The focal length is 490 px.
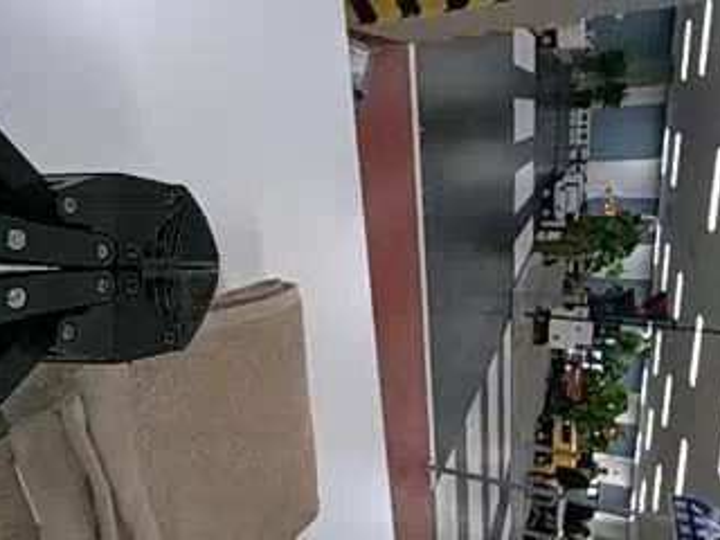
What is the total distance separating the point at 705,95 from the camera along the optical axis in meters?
8.118

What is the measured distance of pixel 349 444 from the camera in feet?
1.795

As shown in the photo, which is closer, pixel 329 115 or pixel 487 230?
pixel 329 115

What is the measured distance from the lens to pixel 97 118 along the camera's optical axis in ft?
0.858

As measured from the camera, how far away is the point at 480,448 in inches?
203.95

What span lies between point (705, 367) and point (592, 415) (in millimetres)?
3413

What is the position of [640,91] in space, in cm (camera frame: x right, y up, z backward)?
(725.2, 463.9, -1220.8)

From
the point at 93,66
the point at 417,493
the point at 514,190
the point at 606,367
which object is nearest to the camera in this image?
the point at 93,66

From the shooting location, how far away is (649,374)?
1118.7 cm

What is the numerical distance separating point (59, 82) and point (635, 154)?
14.634m

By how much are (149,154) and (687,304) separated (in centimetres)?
1043.6

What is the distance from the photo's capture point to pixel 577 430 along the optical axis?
964.3 cm

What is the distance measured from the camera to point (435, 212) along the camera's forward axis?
3434 mm

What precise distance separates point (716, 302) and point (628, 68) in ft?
26.235

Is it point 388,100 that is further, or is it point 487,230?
point 487,230

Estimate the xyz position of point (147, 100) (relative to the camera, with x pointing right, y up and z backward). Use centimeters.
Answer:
(-12.4, 10.0, -28.8)

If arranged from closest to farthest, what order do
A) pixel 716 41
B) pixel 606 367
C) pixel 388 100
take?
pixel 388 100 → pixel 716 41 → pixel 606 367

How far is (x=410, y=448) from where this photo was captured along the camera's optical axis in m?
3.250

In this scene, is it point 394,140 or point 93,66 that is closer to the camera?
point 93,66

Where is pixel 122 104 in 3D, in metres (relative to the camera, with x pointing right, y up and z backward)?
(-0.132, 0.092, -0.274)

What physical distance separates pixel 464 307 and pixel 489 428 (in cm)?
203.2

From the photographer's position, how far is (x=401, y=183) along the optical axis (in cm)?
288.7

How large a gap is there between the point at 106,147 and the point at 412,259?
287.6 cm
